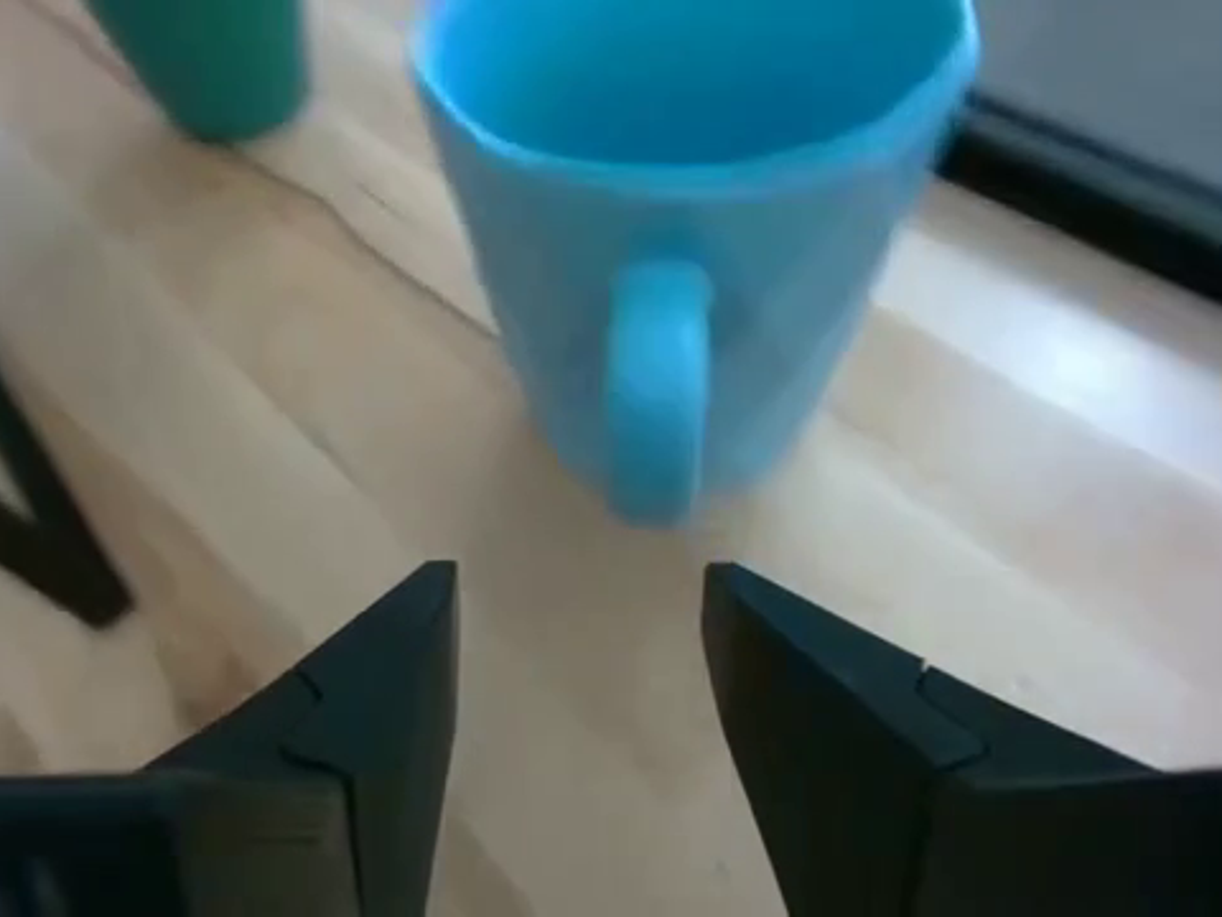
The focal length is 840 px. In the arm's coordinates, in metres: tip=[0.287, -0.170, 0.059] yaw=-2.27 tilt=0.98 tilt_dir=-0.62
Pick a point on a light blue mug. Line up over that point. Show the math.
Light blue mug: pixel (688, 141)
Going straight down, the gripper lands at: (618, 744)
Gap right in the image ≈ 0.025 m
Gap up in the image ≈ 0.119 m
Image right, in the arm's axes = (cos(yaw), sin(yaw)) = (cos(-2.27), sin(-2.27)) = (-0.644, -0.765)
Image up, in the arm's axes = (-sin(yaw), cos(yaw)) = (0.765, -0.644)
Move = gap right * image right + gap up * image up = 0.025 * (-0.644, -0.765) + 0.119 * (0.765, -0.644) = (0.075, -0.096) m
Goal = tip + move = (0.287, -0.170) + (0.075, -0.096) = (0.362, -0.266) m
Length of the move = sqrt(0.075^2 + (-0.096)^2) = 0.122 m
Already lined up (within 0.02 m)? 0.122 >= 0.02, so no
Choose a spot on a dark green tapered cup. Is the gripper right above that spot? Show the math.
Dark green tapered cup: pixel (212, 52)
Going straight down, the gripper lands at: (618, 744)
Gap right in the image ≈ -0.112 m
Gap up in the image ≈ 0.204 m
Image right, in the arm's axes = (cos(yaw), sin(yaw)) = (cos(-2.27), sin(-2.27)) = (-0.644, -0.765)
Image up, in the arm's axes = (-sin(yaw), cos(yaw)) = (0.765, -0.644)
Move = gap right * image right + gap up * image up = -0.112 * (-0.644, -0.765) + 0.204 * (0.765, -0.644) = (0.228, -0.046) m
Goal = tip + move = (0.287, -0.170) + (0.228, -0.046) = (0.515, -0.216) m
Length of the move = sqrt(0.228^2 + (-0.046)^2) = 0.233 m
Lined up (within 0.02 m)? 0.233 >= 0.02, so no
